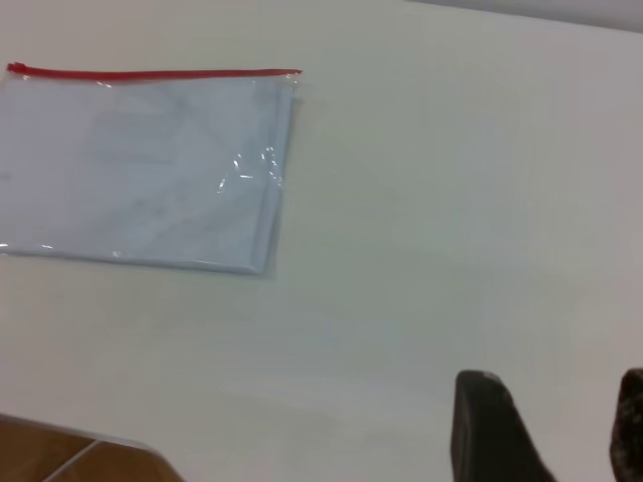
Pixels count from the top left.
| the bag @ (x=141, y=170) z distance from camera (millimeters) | 597 |
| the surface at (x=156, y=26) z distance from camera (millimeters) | 706 |
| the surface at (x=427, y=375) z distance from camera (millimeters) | 490 |
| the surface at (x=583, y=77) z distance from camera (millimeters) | 658 |
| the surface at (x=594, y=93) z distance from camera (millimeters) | 646 |
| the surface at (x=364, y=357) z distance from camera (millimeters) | 498 |
